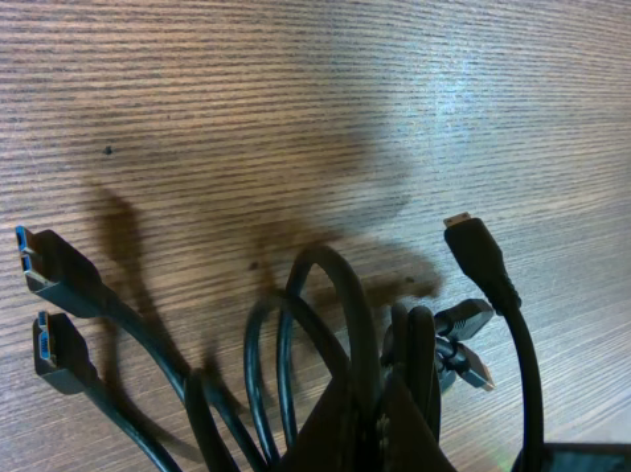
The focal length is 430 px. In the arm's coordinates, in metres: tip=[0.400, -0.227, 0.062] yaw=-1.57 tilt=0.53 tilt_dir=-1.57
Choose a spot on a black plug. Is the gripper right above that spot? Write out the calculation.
Black plug: at (66, 369)
Going straight down, the gripper lands at: (263, 253)
Offset right in the picture ≈ -0.062 m
Offset up in the picture ≈ -0.010 m
Picture right, in the arm's axes = (cos(yaw), sin(yaw)) = (cos(-1.57), sin(-1.57)) = (0.001, -1.000)
Picture up, in the arm's axes = (-sin(yaw), cos(yaw)) = (1.000, 0.001)
Move = offset right * picture right + offset up * picture up = -0.062 * (0.001, -1.000) + (-0.010) * (1.000, 0.001) = (-0.010, 0.062) m
Target = tip + move = (0.400, -0.227) + (-0.010, 0.062) = (0.390, -0.165) m
Length of the move = sqrt((-0.010)^2 + 0.062^2) = 0.063 m
Lined up (within 0.02 m)? 0.063 >= 0.02, so no
